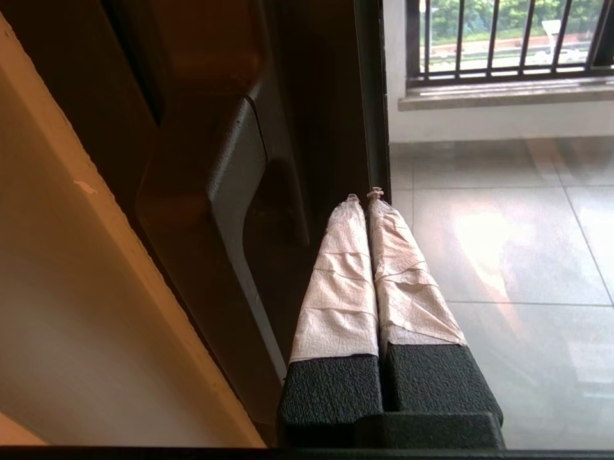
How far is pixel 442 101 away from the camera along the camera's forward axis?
146.6 cm

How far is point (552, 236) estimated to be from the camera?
1.33 meters

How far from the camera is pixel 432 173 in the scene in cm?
162.1

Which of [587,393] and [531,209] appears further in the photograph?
[531,209]

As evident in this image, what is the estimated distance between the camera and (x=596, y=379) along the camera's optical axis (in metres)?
1.01

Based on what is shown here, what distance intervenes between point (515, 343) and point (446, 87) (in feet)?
3.03

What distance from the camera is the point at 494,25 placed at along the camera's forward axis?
1.35 meters

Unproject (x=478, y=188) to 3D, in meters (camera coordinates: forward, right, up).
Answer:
(1.530, 0.649, 0.153)

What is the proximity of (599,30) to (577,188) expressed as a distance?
0.53 meters

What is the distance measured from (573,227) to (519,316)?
1.385 ft

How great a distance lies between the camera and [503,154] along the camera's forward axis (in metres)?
1.59

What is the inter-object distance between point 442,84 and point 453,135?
0.19 m

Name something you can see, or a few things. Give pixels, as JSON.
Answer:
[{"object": "dark bar handle", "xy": [218, 211]}]

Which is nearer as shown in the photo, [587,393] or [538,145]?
[587,393]

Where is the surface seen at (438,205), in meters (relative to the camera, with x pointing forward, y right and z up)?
(1.511, 0.488, 0.088)

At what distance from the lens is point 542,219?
138.5cm

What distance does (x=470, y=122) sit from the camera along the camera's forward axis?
1468 mm
